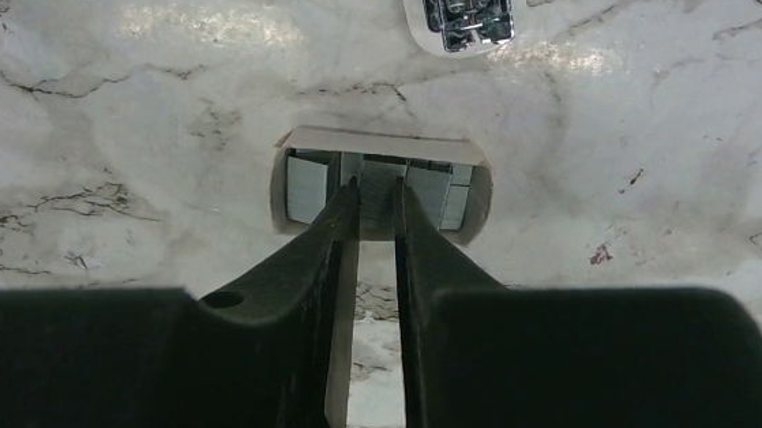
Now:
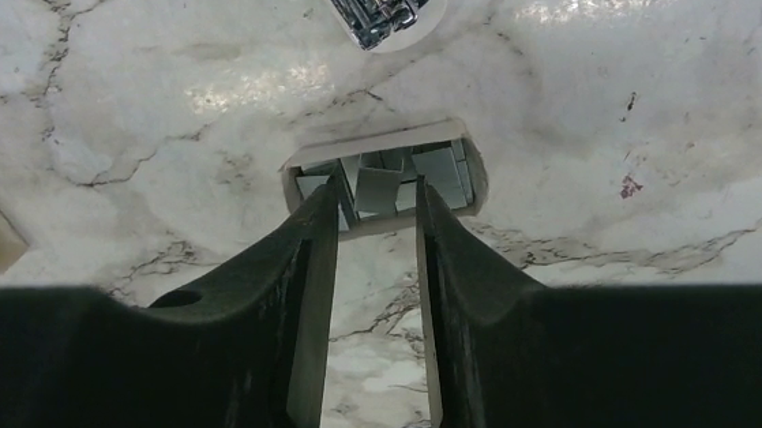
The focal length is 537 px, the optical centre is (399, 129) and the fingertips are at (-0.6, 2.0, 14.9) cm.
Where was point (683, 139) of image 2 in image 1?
[664, 225]
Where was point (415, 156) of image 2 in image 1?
[415, 168]
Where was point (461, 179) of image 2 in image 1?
[448, 202]
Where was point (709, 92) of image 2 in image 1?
[703, 188]
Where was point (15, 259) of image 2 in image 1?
out of view
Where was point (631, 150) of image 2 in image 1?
[617, 222]
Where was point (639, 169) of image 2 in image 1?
[616, 241]
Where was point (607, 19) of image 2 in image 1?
[648, 94]
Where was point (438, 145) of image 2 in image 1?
[445, 164]
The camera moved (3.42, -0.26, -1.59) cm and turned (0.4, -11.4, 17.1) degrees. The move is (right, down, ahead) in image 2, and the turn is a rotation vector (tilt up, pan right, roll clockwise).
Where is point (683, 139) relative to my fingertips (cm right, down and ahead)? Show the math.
Same point in image 1: (664, 225)
Lens distortion: small
Corrected for the turn = (664, 225) rotated by (-0.4, 11.4, -17.1) degrees = (833, 131)
Parallax in x = 833 - 683 = 150 px
Pixels from centre = 833 - 399 = 434 px
Depth = (focal length * move right - pixels from centre * move ahead) / parallax = (537 * 3.42 - 434 * (-1.59)) / 150 = (1836.54 - (-690.06)) / 150 = 2526.6 / 150 = 16.8 cm
Right of the camera = (x - centre x) * depth / focal length = (683 - 399) * 16.8 / 537 = 8.9 cm
Down from the camera = (y - centre y) * depth / focal length = (139 - 129) * 16.8 / 537 = 0.3 cm
From the fingertips = (right, down, depth) - fingertips = (8.9, 0.3, 16.8) - (-0.6, 2.0, 14.9) = (9.5, -1.7, 1.9) cm
Between the fingers? no
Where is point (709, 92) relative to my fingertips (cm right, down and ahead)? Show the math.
Same point in image 1: (703, 188)
Lens distortion: small
Corrected for the turn = (703, 188) rotated by (-0.4, 11.4, -17.1) degrees = (869, 77)
Parallax in x = 869 - 709 = 160 px
Pixels from centre = 869 - 399 = 470 px
Depth = (focal length * move right - pixels from centre * move ahead) / parallax = (537 * 3.42 - 470 * (-1.59)) / 160 = (1836.54 - (-747.3)) / 160 = 2583.84 / 160 = 16.1 cm
Right of the camera = (x - centre x) * depth / focal length = (709 - 399) * 16.1 / 537 = 9.3 cm
Down from the camera = (y - centre y) * depth / focal length = (92 - 129) * 16.1 / 537 = -1.1 cm
From the fingertips = (right, down, depth) - fingertips = (9.3, -1.1, 16.1) - (-0.6, 2.0, 14.9) = (9.9, -3.1, 1.2) cm
Between the fingers? no
